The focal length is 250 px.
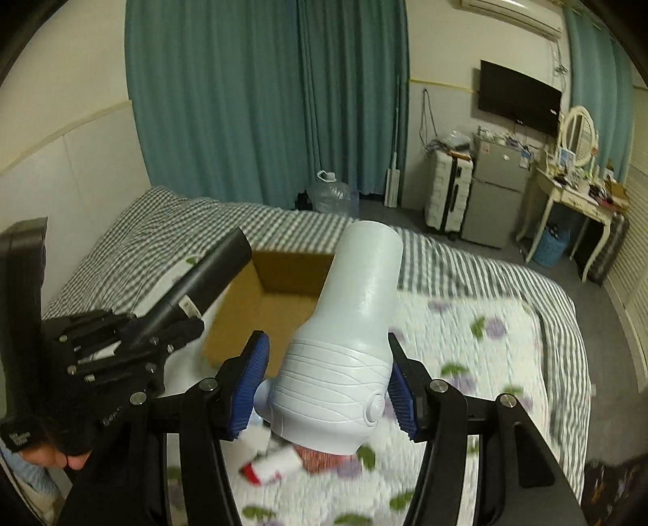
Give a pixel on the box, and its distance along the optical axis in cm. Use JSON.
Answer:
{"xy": [291, 271], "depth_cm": 39.1}

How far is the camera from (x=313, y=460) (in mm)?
253

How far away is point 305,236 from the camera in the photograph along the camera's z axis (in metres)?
0.55

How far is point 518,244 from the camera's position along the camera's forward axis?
164.0 centimetres

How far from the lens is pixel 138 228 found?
25.39 inches

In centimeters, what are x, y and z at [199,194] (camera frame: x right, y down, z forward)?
(-69.2, -42.5, 121.2)

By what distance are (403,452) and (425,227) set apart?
1883mm

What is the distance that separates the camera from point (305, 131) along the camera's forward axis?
199.2 centimetres

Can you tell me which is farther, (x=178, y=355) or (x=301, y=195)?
(x=301, y=195)

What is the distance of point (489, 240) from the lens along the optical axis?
158.2cm

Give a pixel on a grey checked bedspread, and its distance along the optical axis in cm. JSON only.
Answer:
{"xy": [465, 258], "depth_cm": 49.4}

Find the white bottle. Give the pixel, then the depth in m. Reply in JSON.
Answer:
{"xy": [356, 299], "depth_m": 0.097}

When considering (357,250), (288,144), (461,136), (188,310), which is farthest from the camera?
(288,144)

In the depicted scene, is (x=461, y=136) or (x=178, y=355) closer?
(x=178, y=355)

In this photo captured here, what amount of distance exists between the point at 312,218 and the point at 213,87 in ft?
3.63

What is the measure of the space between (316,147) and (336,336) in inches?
90.84

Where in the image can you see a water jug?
[333, 196]

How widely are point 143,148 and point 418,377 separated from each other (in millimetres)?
1231

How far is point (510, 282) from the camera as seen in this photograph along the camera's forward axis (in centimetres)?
43.1

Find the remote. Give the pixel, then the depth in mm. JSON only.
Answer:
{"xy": [207, 279], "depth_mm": 179}

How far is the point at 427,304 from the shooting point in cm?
40.9

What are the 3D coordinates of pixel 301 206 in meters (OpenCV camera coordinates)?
(-0.194, -0.545, 2.037)
